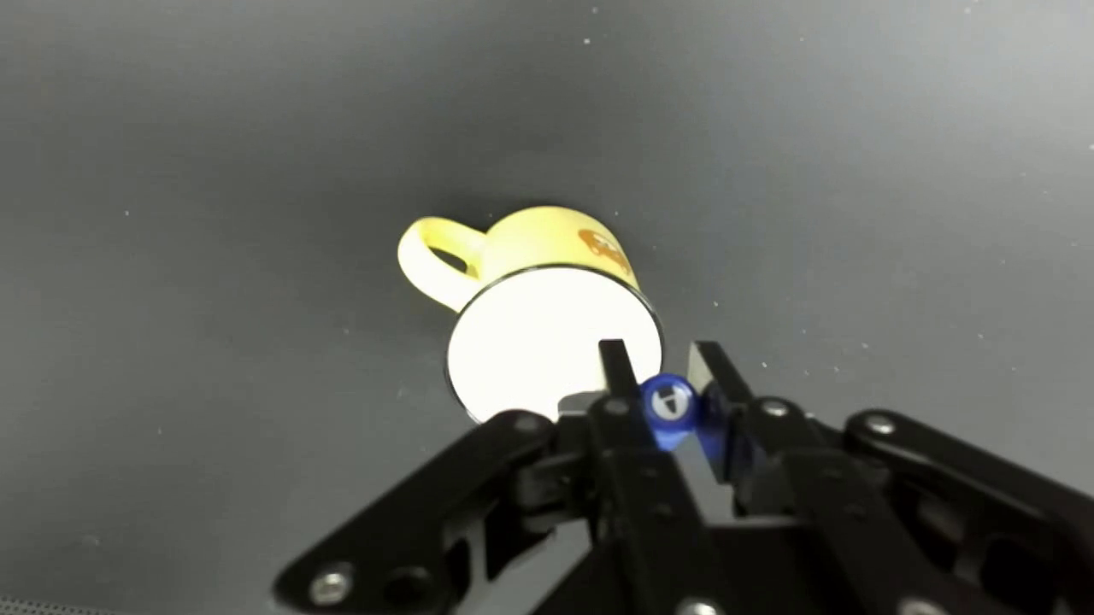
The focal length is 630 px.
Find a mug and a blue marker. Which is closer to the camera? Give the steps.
Mug: at (544, 297), depth ≈ 24.6 cm
Blue marker: at (670, 400), depth ≈ 15.4 cm
Depths: 15.4 < 24.6
Closer: blue marker
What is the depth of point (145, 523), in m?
0.426
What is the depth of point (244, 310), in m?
0.347
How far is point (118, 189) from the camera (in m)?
0.310
